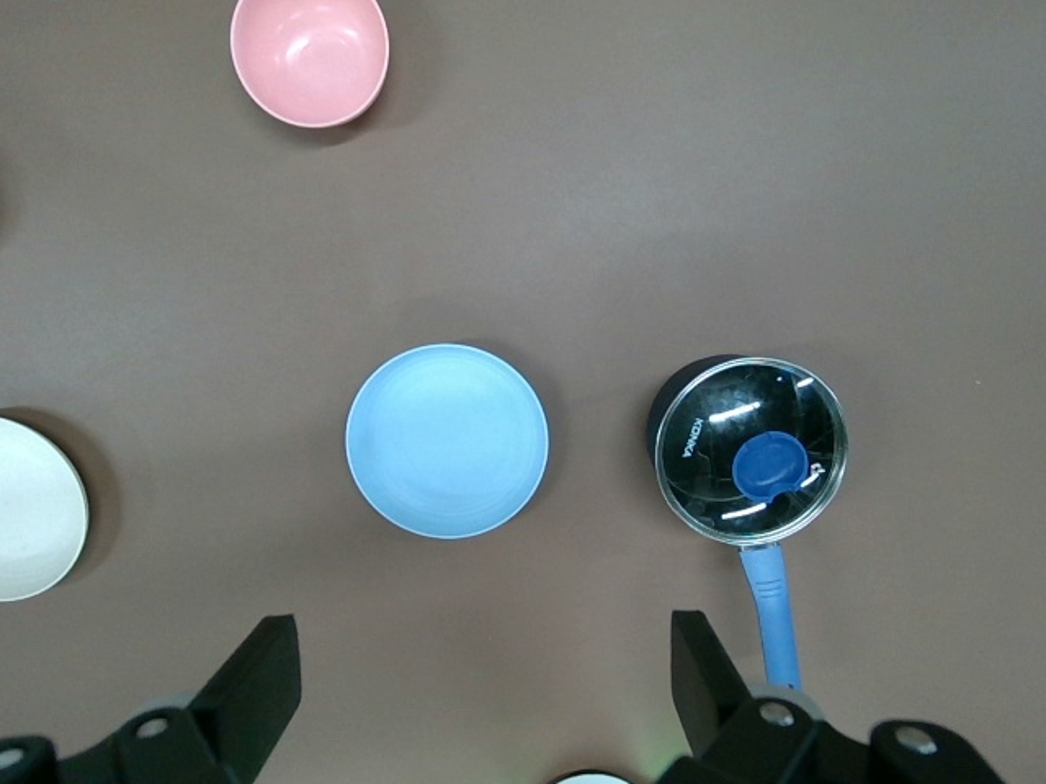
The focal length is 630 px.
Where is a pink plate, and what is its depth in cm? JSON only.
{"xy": [311, 57], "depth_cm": 56.8}
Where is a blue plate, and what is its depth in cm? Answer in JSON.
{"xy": [448, 428], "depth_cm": 64.5}
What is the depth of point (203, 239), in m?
0.618
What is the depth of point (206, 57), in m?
0.589
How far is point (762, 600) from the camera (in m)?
0.574
